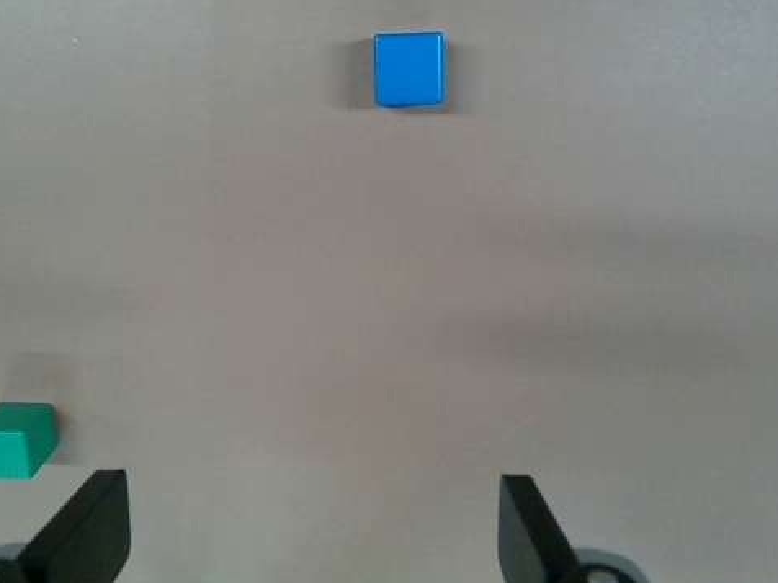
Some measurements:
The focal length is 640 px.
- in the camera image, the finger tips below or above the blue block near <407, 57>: Below.
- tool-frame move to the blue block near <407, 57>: 5cm to the right, 17cm up, 31cm forward.
